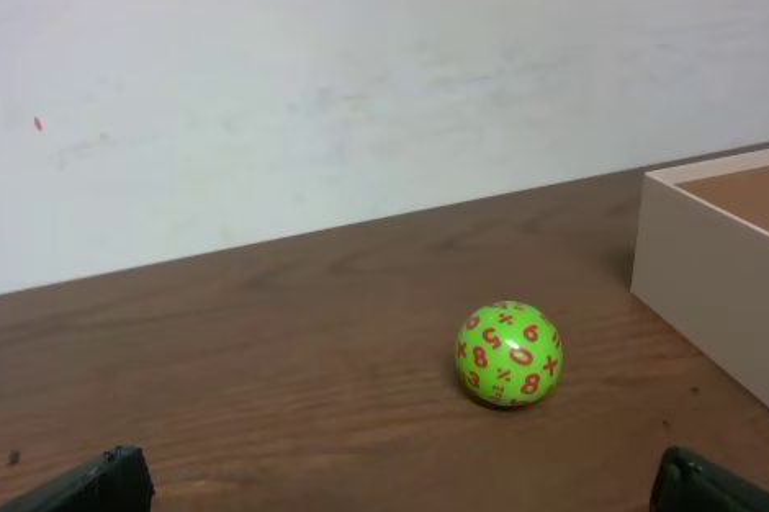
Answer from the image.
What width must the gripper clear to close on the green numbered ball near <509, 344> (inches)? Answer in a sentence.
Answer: From the image, the width of the green numbered ball near <509, 344> is estimated at 2.5 inches.
